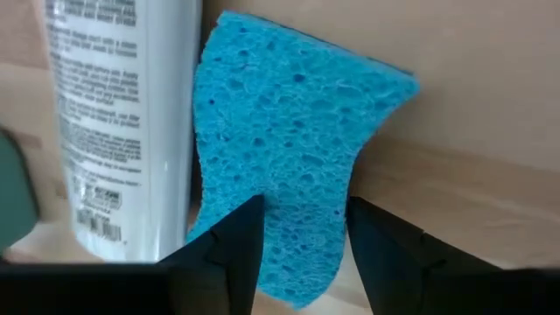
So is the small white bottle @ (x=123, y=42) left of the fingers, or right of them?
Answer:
Left
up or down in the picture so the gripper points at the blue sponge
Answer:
Up
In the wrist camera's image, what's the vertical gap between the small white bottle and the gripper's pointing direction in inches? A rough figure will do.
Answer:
2 inches up
